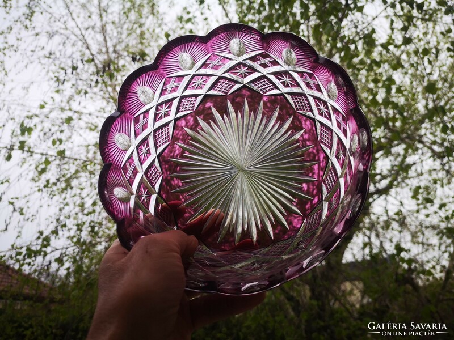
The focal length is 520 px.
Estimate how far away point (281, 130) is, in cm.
39.8
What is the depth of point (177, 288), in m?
0.305
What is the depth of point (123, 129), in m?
0.362
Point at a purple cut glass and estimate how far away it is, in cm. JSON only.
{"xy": [237, 155], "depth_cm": 39.8}
